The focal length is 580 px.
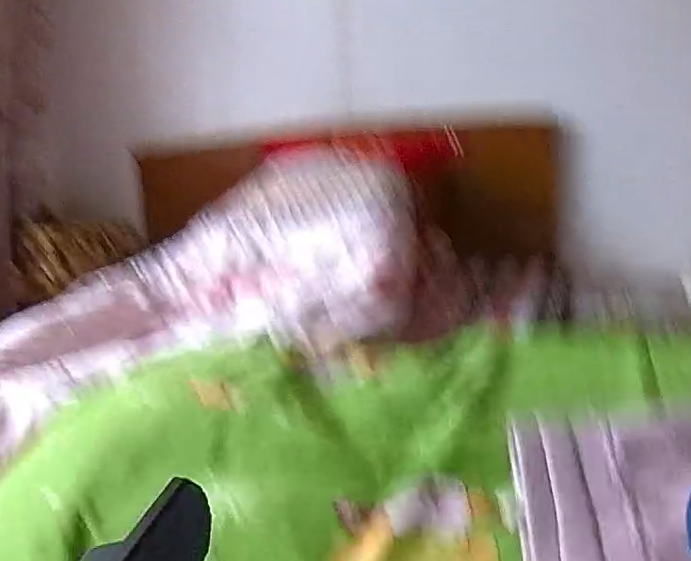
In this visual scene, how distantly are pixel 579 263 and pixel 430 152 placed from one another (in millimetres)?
560

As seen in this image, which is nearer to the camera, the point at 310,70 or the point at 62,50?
the point at 310,70

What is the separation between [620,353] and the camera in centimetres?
58.1

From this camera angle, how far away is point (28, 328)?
3.588 feet

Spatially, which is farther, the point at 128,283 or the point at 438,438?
the point at 128,283

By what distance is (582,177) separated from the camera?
5.269 feet

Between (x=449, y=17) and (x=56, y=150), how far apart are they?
1637mm

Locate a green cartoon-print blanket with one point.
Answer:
[284, 456]

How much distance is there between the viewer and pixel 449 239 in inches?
69.04

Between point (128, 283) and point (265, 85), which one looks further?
point (265, 85)

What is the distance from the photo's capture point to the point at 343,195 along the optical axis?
143.9 centimetres

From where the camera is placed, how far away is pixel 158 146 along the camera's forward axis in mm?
2066

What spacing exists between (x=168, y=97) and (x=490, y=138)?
116.8 centimetres

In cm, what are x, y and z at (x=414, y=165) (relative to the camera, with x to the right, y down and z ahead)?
(18.4, -31.7, 157.8)

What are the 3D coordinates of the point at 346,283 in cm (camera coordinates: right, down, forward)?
(0.3, 0.7, 123.2)

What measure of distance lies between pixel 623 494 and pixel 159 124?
2.091m

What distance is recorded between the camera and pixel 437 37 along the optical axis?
5.434 feet

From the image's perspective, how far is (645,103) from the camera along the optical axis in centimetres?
148.6
